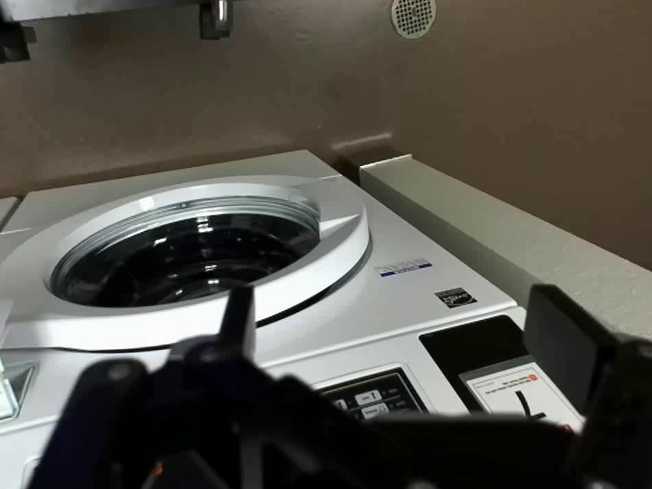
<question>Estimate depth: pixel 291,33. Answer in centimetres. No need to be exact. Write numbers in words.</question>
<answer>One hundred twenty-one centimetres.</answer>
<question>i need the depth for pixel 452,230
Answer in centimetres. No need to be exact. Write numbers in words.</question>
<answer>Seventy-eight centimetres.</answer>
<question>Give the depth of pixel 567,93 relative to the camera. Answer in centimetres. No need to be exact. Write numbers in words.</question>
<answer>One hundred forty-nine centimetres.</answer>
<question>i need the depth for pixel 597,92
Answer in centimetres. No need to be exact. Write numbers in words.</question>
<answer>One hundred fifty-two centimetres.</answer>
